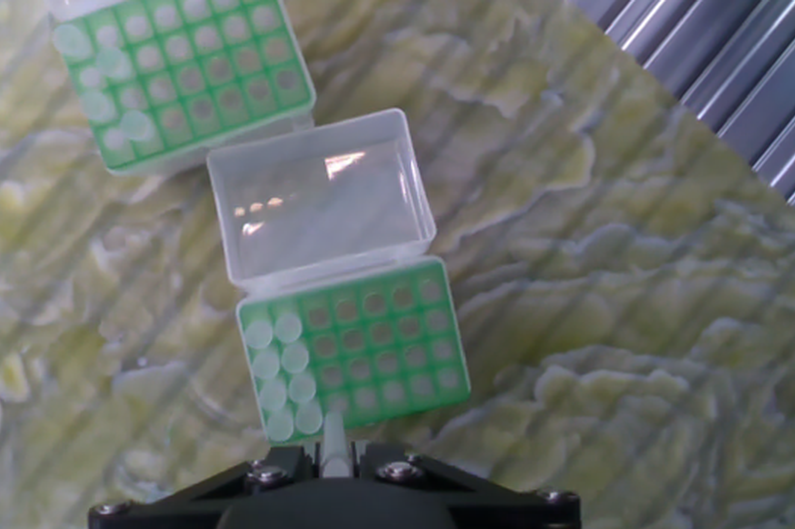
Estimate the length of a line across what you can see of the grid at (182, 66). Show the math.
Physical size ~ 12.0 cm
Opposite edges: (82, 103), (291, 28)
Size in pixels = sqrt((291 - 82)**2 + (103 - 28)**2) = 222 px
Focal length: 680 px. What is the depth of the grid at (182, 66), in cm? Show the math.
Depth = focal length * physical size / size in pixels = 680 * 12.0 / 222 = 36.8 cm
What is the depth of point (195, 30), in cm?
37.4
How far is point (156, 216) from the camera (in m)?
0.516
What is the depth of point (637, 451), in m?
0.548
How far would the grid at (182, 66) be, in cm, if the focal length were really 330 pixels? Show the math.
Depth = focal length * physical size / size in pixels = 330 * 12.0 / 222 = 17.8 cm
